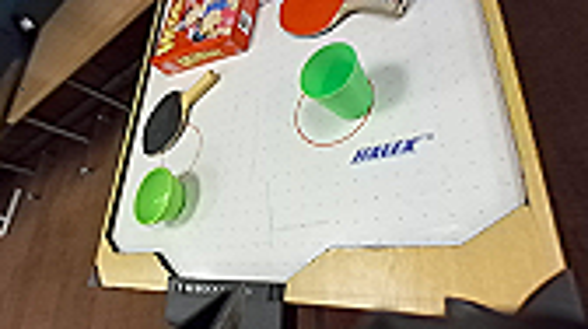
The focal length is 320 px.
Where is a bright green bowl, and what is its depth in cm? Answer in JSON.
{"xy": [148, 201], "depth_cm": 60.9}
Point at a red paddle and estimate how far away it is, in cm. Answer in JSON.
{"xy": [309, 15], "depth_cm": 53.9}
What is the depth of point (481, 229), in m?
0.302
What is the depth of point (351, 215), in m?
0.386
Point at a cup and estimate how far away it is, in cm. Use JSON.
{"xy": [334, 57], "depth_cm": 40.5}
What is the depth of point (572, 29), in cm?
95.1
